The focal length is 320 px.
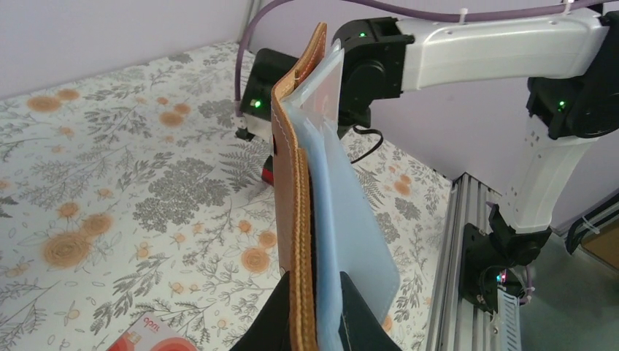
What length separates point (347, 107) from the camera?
304mm

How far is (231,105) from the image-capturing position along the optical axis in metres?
0.662

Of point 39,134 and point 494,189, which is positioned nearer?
point 39,134

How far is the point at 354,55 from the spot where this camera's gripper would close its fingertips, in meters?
0.235

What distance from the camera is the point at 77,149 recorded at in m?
0.449

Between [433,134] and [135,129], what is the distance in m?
0.693

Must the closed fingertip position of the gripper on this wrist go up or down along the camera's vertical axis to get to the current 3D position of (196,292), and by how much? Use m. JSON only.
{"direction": "down", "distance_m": 0.108}

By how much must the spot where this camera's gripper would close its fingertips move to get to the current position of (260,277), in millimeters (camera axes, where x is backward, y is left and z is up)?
(-329, 70, -103)

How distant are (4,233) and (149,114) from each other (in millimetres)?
274

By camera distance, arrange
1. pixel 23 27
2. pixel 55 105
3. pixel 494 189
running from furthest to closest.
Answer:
pixel 494 189, pixel 55 105, pixel 23 27

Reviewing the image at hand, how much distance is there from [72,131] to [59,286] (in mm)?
244

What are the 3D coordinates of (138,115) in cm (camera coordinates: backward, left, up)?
(-53.9, 29.6, 10.1)

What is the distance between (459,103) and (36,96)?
843 millimetres

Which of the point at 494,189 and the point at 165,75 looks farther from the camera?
the point at 494,189

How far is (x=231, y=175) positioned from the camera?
529mm

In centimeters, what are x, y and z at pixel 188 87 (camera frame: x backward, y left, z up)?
(-65.0, 25.2, 18.0)

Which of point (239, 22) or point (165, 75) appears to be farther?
point (239, 22)

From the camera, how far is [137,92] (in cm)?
57.9

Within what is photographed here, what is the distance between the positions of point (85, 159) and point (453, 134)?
2.584 feet

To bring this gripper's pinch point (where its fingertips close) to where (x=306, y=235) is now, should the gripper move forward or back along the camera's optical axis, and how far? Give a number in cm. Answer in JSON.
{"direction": "back", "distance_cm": 1.9}

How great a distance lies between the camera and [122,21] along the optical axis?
560mm

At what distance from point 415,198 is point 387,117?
0.894 ft

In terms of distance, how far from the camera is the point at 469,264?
58.9cm

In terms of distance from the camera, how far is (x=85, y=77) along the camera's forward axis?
557mm

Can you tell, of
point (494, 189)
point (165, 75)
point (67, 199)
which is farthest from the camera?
point (494, 189)

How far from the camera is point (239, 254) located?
0.434 meters

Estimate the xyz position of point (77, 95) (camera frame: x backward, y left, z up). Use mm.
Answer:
(-518, 388, 131)
